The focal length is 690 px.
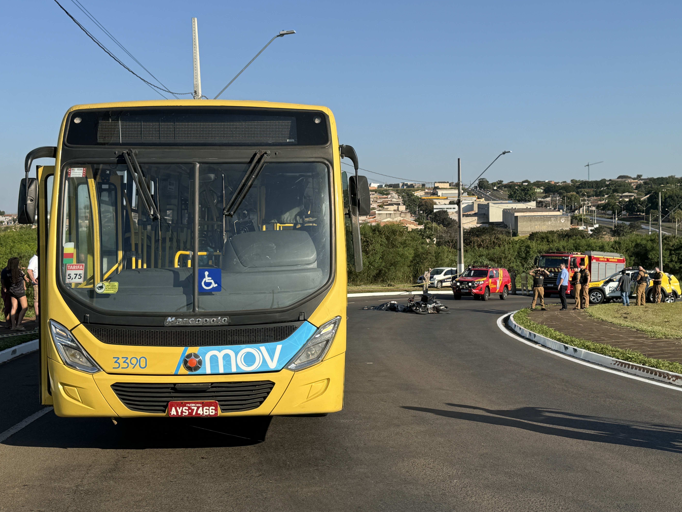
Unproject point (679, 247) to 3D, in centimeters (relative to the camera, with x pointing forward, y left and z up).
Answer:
(6241, -3071, 73)

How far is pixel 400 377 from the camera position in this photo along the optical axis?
35.9 ft

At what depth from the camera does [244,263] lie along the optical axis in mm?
6109

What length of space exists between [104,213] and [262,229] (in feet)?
4.64

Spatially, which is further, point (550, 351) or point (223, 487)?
point (550, 351)

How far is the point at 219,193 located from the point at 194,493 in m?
2.51

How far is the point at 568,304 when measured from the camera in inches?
1269

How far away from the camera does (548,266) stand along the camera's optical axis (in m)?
39.2

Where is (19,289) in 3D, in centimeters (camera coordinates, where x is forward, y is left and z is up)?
(1558, 727, -77)

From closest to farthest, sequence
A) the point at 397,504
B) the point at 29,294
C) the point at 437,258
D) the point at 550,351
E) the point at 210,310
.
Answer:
the point at 397,504
the point at 210,310
the point at 550,351
the point at 29,294
the point at 437,258

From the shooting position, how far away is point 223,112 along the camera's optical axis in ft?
21.0

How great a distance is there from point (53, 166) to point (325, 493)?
386 cm

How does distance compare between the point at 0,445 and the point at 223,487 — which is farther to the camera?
the point at 0,445

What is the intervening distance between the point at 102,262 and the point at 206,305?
1028 millimetres

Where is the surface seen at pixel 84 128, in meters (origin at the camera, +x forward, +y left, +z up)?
(6.22, 2.31, 1.15)

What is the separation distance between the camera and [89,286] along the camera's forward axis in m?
5.90

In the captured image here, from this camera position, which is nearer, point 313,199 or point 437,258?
point 313,199

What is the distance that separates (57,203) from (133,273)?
3.02ft

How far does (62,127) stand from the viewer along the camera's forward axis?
6225 millimetres

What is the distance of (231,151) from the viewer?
20.4 feet

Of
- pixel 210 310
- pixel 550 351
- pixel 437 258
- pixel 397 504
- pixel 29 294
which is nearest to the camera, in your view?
pixel 397 504

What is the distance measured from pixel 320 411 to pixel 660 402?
5014 millimetres

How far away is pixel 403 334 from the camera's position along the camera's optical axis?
60.3 ft
